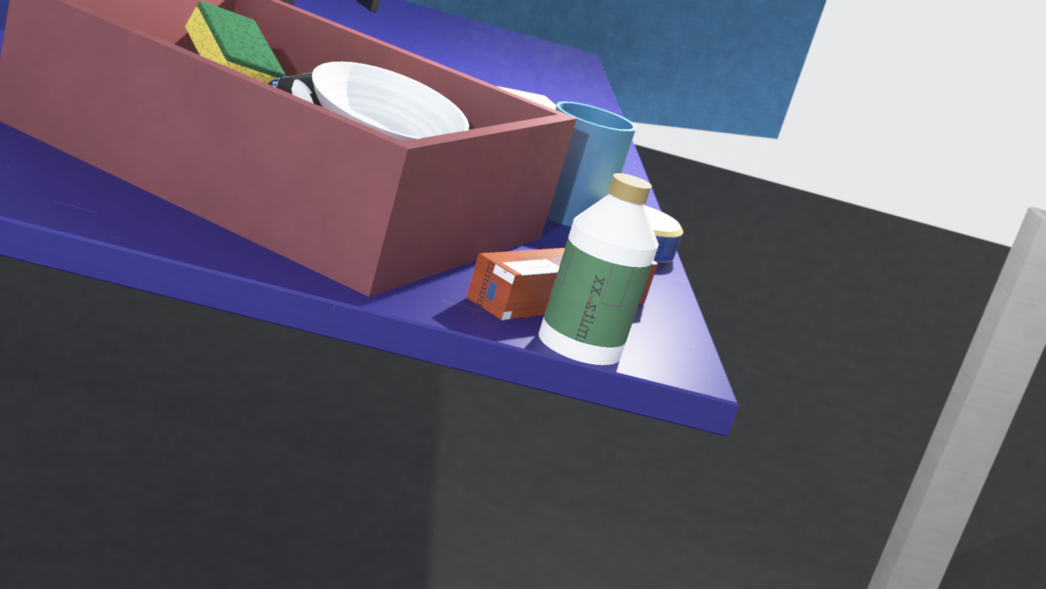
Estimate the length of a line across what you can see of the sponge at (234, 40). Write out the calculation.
True size ≈ 8.6 cm
Edge pixels: (188, 21), (276, 58)
Apparent size = √((276 - 188)² + (58 - 21)²) = 95 px
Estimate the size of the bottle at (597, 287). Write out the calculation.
True size ≈ 14.5 cm
Edge pixels: (575, 359), (633, 176)
Apparent size = √((633 - 575)² + (359 - 176)²) = 192 px
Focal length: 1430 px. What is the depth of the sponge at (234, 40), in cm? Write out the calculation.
Depth = focal length × true size / apparent size = 1430 × 8.6 / 95 = 129.5 cm
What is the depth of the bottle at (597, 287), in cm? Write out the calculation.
Depth = focal length × true size / apparent size = 1430 × 14.5 / 192 = 108.0 cm
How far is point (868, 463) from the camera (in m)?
3.396
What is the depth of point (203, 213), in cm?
114.4
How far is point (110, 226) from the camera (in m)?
1.073
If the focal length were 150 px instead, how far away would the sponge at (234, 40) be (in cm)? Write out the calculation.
Depth = focal length × true size / apparent size = 150 × 8.6 / 95 = 13.6 cm
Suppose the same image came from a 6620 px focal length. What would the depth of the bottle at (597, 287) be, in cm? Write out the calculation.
Depth = focal length × true size / apparent size = 6620 × 14.5 / 192 = 499.9 cm
